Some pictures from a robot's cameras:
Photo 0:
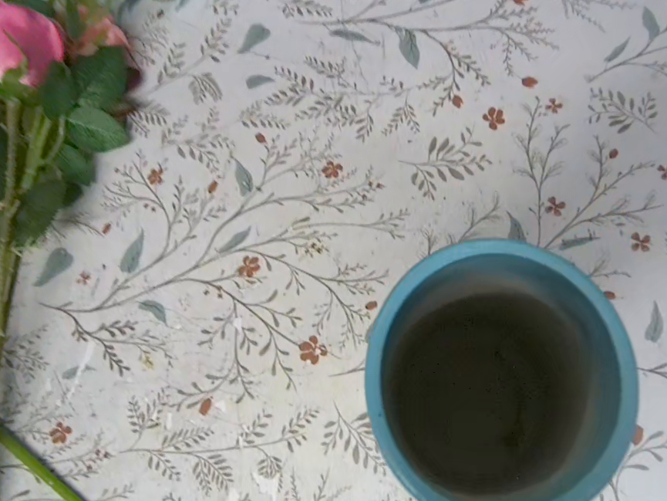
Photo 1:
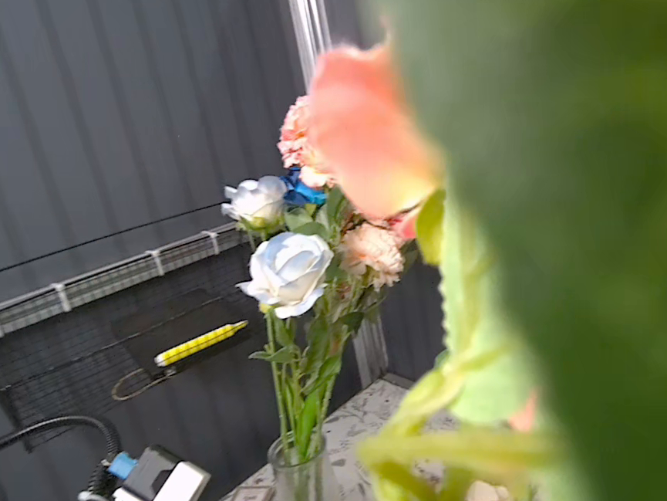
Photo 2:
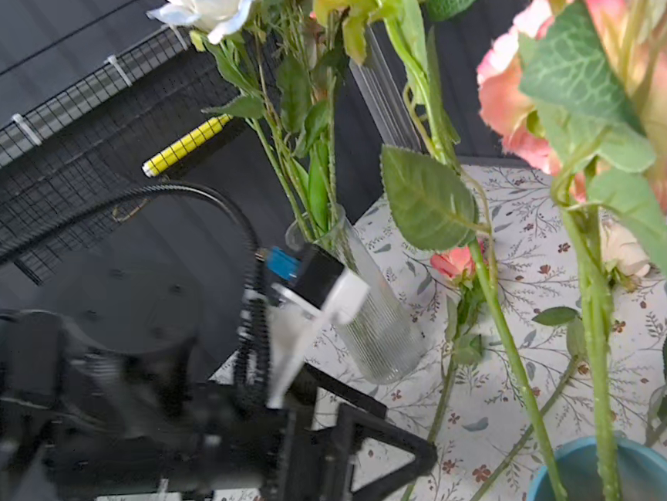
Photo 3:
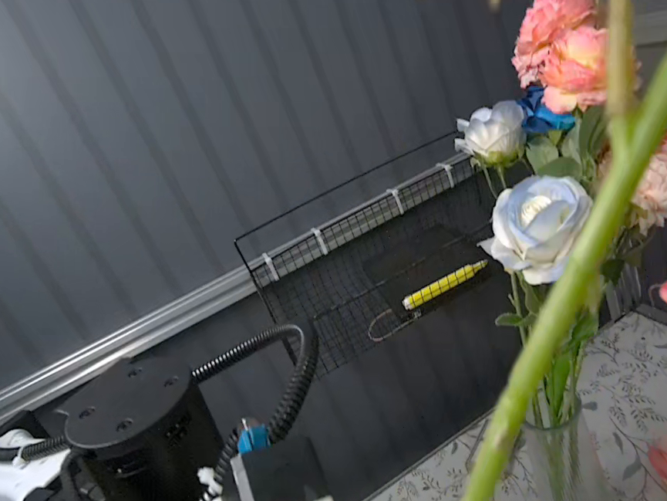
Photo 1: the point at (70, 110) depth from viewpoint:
75 cm
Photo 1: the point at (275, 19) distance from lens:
92 cm
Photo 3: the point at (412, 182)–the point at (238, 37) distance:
29 cm
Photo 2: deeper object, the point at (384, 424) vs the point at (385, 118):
The point at (385, 118)
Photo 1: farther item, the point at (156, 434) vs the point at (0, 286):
The point at (156, 434)
